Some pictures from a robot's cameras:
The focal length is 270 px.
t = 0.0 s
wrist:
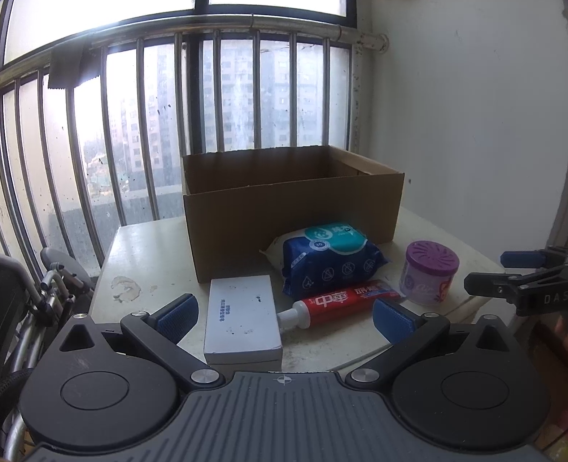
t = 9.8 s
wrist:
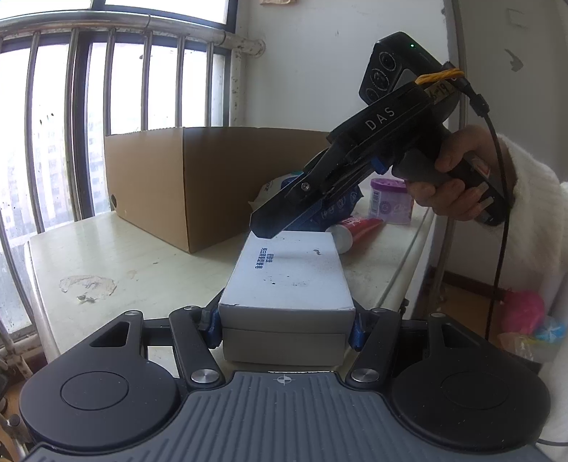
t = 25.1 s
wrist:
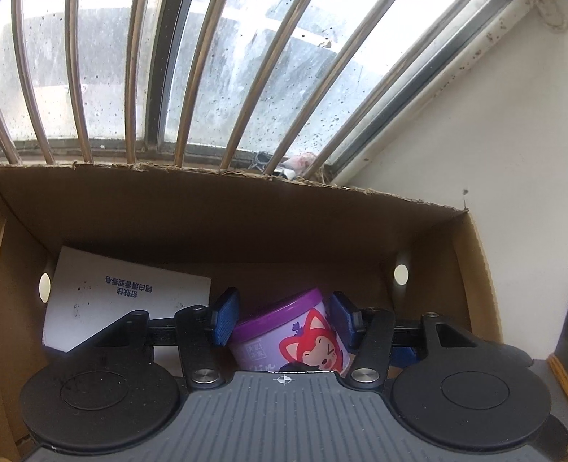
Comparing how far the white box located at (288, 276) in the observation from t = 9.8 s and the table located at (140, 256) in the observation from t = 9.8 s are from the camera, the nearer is the white box.
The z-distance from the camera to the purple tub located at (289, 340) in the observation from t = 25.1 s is 11.4 centimetres.
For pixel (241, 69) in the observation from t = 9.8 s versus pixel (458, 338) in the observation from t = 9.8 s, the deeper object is pixel (241, 69) in the observation from t = 9.8 s.
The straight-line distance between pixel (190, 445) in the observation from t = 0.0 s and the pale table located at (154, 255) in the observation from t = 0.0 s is 36.3 centimetres.
